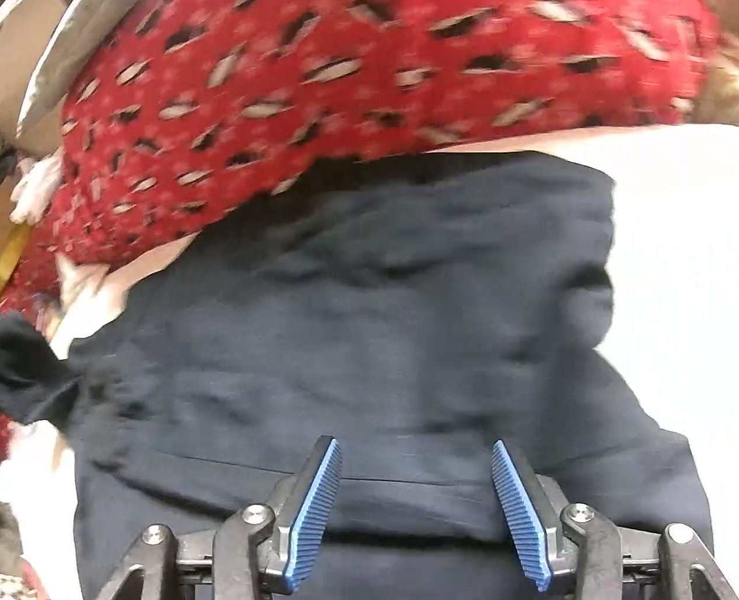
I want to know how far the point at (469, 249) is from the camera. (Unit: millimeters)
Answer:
It's about 185 millimeters away.
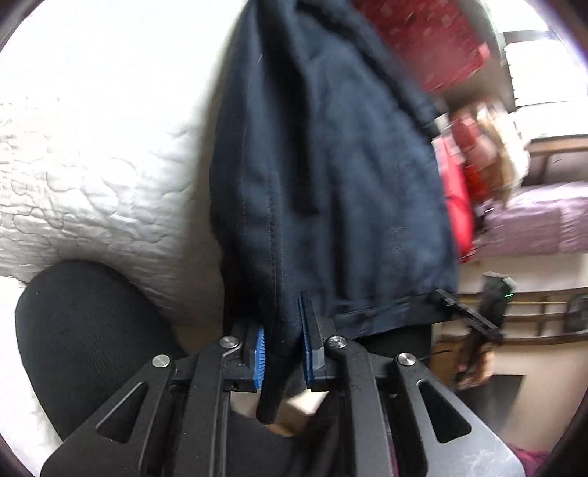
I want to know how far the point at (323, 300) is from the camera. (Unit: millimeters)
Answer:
It's about 188 millimeters away.
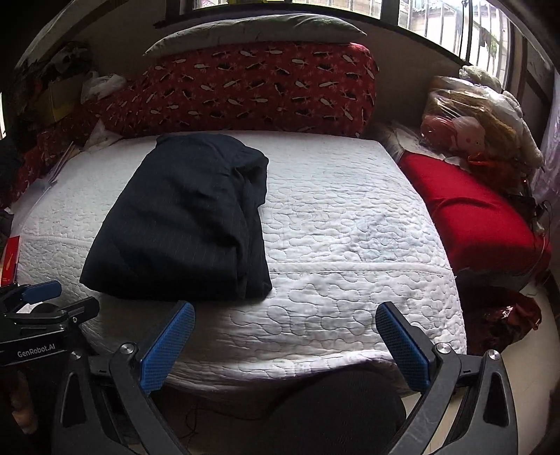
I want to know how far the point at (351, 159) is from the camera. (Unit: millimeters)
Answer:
It's about 436 millimeters away.
